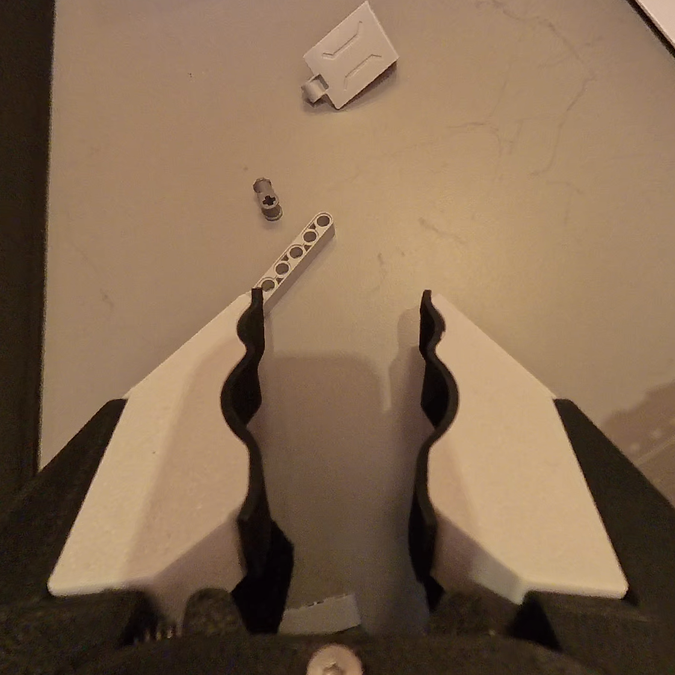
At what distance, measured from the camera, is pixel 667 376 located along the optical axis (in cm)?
15.5

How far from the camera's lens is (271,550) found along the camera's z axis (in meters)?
0.148

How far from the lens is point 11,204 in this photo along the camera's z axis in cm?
18.7

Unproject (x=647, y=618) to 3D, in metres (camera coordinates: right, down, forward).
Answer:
(0.037, 0.034, 0.058)

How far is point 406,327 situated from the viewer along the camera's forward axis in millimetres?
170

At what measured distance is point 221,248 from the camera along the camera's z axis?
0.188m

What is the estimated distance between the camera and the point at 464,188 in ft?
0.615

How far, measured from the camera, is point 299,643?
52 millimetres

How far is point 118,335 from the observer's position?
17.9 centimetres

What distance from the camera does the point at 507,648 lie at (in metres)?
0.051
